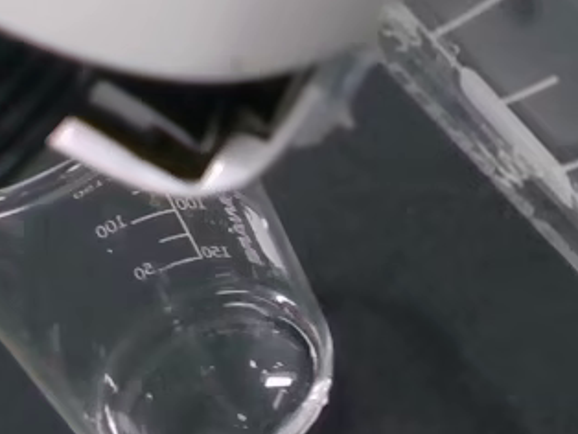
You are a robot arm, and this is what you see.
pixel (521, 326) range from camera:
26 cm
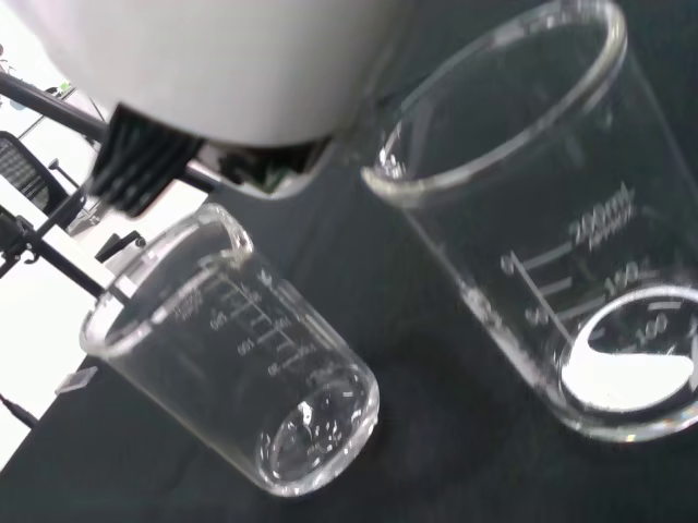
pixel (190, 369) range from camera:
24 cm
